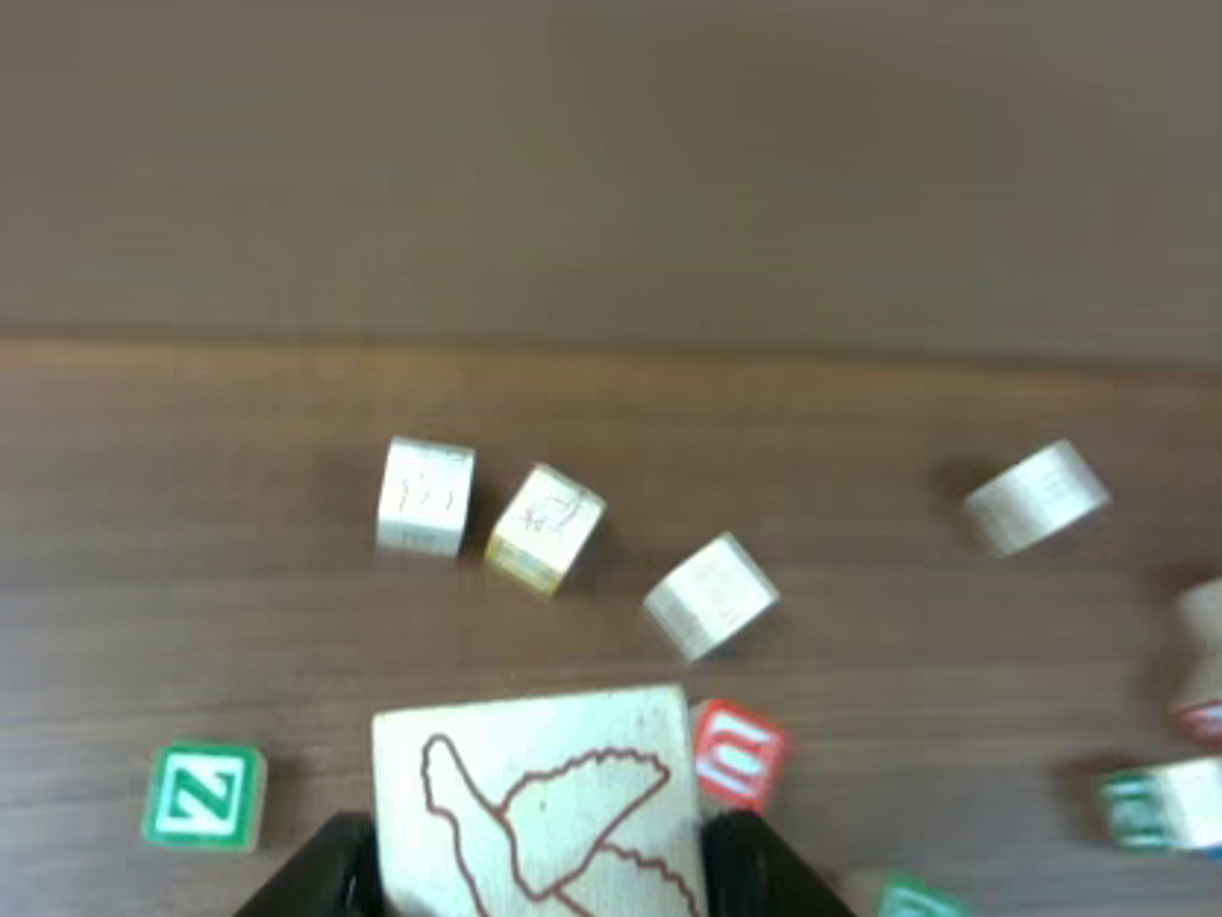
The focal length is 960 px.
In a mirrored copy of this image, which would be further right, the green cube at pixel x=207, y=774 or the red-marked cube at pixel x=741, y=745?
the green cube

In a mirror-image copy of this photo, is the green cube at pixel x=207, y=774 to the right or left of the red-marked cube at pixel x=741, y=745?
right

